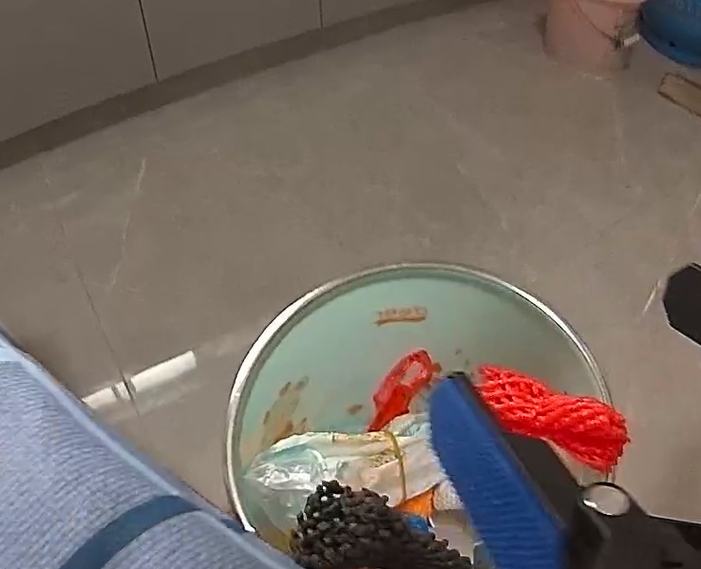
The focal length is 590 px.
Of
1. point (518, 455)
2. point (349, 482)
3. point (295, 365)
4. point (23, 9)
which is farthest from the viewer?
point (23, 9)

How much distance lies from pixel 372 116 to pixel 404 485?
94.6 centimetres

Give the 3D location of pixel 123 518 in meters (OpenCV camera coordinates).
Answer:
(-0.071, 0.079, 0.173)

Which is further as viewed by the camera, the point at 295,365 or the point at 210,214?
the point at 210,214

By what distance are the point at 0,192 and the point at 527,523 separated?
1156 millimetres

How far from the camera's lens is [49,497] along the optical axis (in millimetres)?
173

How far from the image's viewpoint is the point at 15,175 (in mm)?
1011

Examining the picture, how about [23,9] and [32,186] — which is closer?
[23,9]

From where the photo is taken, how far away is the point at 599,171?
108.4cm

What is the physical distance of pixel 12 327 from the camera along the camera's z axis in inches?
31.57

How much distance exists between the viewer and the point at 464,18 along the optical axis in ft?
4.83

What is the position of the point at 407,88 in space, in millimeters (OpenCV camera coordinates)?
(138, -420, 1236)

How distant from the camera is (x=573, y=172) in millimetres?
1078

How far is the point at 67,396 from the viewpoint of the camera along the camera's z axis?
0.725 feet

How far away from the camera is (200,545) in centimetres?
17.5

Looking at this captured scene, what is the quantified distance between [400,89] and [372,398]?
3.101ft

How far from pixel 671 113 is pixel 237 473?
4.494 feet

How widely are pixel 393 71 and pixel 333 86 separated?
0.512 feet

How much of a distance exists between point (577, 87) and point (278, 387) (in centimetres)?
120.0

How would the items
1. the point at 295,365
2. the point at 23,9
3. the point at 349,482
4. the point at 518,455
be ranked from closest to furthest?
the point at 518,455 → the point at 349,482 → the point at 295,365 → the point at 23,9

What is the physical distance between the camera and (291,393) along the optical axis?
0.40m

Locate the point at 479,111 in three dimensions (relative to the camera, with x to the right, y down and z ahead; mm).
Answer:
(284, -353, 1188)

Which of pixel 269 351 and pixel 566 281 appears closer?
pixel 269 351
